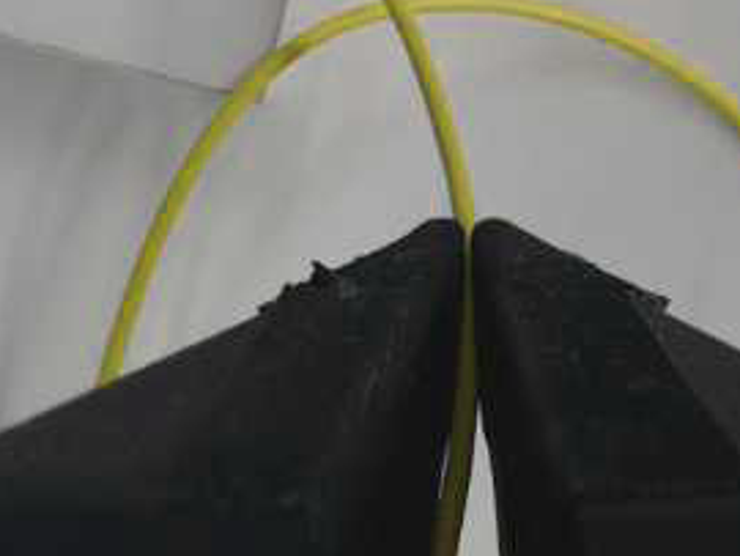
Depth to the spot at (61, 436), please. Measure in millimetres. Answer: ~89 mm
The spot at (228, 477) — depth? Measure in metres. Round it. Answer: ~0.08 m
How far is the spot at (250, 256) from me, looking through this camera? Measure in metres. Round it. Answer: ~0.22 m
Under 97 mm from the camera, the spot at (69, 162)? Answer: No
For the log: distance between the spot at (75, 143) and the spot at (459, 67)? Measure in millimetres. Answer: ~49 mm
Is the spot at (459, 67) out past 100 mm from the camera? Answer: Yes
